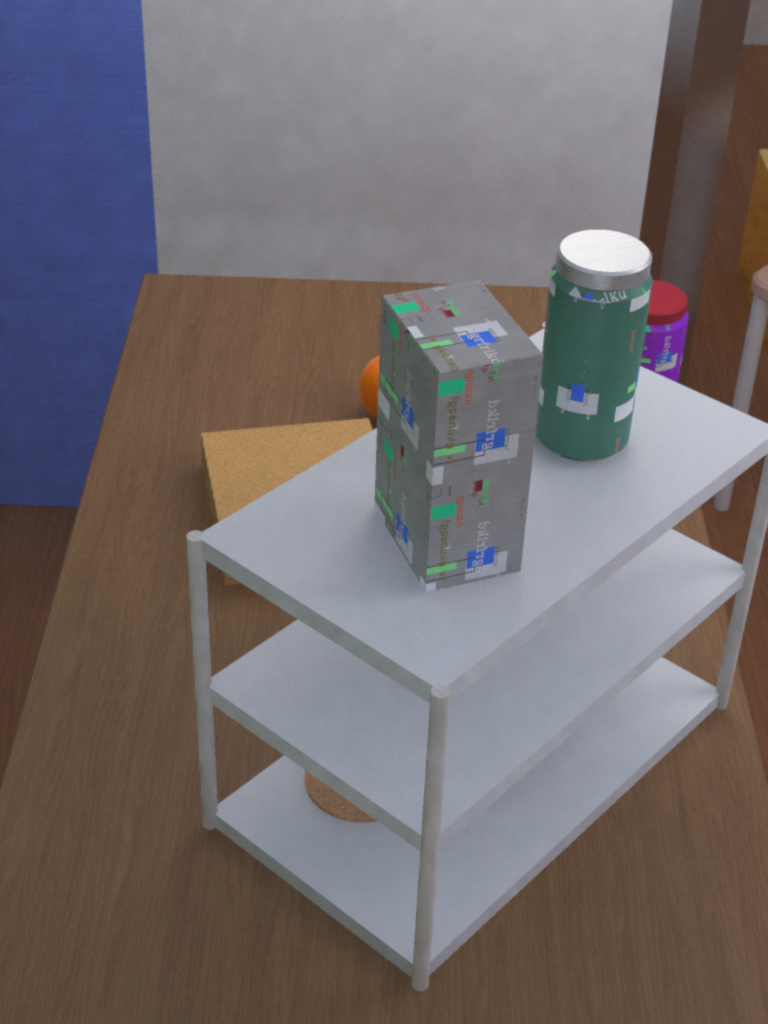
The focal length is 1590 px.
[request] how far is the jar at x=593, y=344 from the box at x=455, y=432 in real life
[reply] 0.17 m.
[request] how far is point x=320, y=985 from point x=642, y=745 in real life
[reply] 0.34 m.
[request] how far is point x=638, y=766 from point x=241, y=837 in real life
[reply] 0.32 m.
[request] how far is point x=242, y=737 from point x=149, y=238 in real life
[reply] 1.34 m.
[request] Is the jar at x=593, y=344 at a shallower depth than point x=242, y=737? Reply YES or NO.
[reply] YES.
